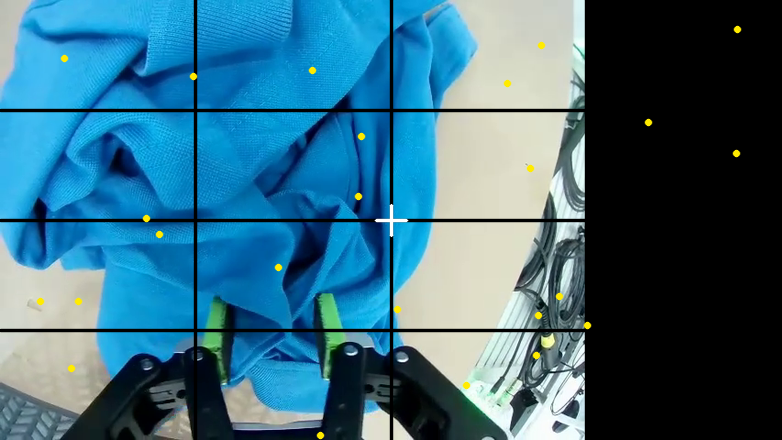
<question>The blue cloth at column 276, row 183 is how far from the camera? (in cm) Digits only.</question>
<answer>14.6</answer>
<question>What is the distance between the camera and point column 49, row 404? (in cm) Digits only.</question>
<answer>19.7</answer>
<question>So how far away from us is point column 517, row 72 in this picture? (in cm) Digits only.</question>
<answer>22.4</answer>
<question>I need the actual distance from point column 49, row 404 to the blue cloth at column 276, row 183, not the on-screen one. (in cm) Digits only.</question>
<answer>27.1</answer>
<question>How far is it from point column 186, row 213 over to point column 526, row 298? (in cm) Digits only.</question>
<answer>60.4</answer>
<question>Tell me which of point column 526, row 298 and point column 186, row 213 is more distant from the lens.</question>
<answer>point column 526, row 298</answer>
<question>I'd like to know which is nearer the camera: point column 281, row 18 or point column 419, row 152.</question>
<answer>point column 281, row 18</answer>
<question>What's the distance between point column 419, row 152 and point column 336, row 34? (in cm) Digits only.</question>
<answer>6.7</answer>
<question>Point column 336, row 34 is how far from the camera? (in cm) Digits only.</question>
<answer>10.6</answer>
